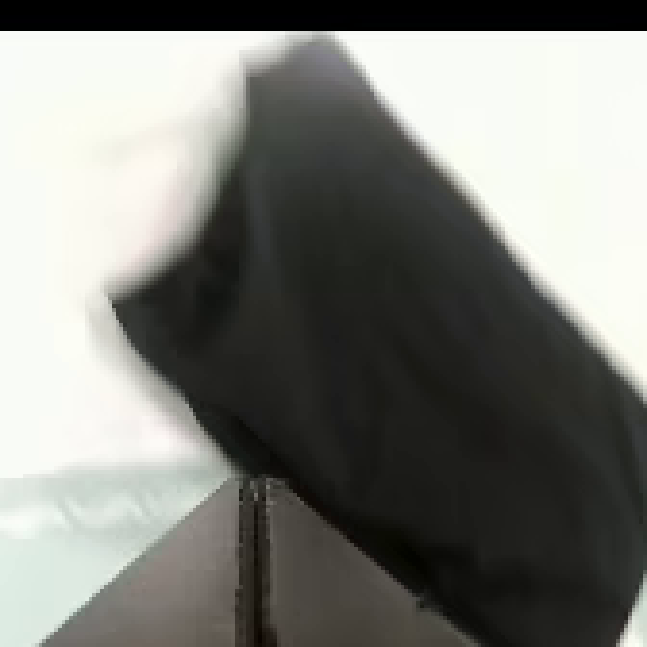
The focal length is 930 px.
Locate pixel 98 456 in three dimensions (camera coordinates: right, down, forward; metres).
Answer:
(-0.091, 0.054, 0.369)

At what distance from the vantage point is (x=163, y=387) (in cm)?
39.0

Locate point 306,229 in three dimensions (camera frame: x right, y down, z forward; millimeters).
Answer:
(-8, -44, 439)

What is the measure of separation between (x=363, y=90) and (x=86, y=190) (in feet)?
0.53

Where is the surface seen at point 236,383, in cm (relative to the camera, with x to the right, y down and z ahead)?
(-3.8, 2.7, 40.9)

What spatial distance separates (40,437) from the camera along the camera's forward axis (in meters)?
0.36

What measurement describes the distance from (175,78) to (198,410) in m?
0.15

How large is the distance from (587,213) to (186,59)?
266 mm

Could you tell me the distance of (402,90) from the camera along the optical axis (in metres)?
0.48

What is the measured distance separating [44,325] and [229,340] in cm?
8.4

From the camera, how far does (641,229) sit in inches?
23.09

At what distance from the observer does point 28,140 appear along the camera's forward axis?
36.7 cm

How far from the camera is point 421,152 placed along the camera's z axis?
486 mm

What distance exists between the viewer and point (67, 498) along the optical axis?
35.9 centimetres

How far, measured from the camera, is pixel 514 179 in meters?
0.53

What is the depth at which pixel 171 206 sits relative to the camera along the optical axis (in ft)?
1.32

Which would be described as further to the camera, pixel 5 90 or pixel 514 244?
pixel 514 244

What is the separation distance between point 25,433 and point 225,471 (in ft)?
0.30

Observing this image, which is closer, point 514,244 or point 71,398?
point 71,398

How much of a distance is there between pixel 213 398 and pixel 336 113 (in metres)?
0.16
